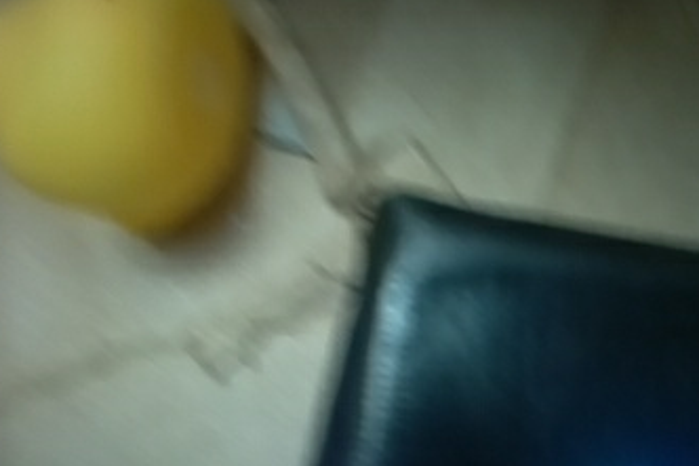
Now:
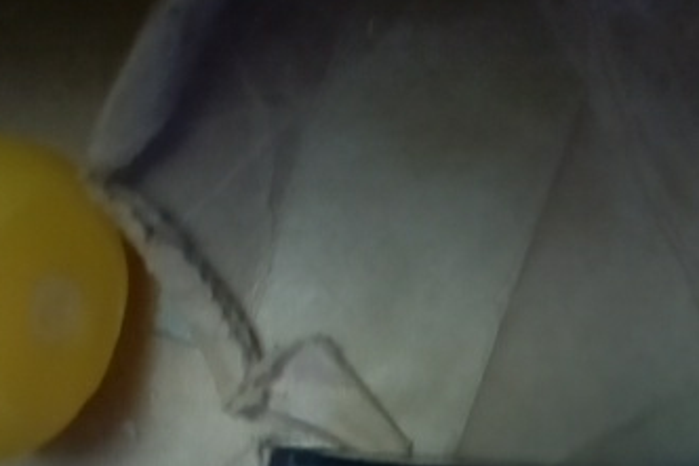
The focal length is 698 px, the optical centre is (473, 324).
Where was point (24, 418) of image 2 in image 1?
[175, 163]
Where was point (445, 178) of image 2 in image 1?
[515, 8]
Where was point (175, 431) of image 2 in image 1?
[281, 221]
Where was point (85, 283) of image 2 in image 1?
[218, 67]
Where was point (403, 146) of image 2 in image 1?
out of view
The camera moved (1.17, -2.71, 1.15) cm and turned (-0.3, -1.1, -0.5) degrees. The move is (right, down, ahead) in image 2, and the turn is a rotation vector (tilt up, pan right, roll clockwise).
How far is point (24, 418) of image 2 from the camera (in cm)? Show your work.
In image 1: (175, 163)
Lens distortion: too large to triangulate
Depth ≈ 6.4 cm
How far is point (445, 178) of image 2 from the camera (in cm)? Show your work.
In image 1: (515, 8)
Lens distortion: small
Corrected for the turn = (515, 8) rotated by (0.3, 1.1, 0.5) degrees = (531, 4)
Shift in y = 4 - 178 = -174 px
Pixels from centre = 4 - 324 = -320 px
Depth = (focal length × move down - pixels from centre × move ahead) / shift = (698 × (-2.71) - (-320) × 1.15) / (-174) = (-1891.58 - (-368)) / (-174) = -1523.58 / (-174) = 8.8 cm
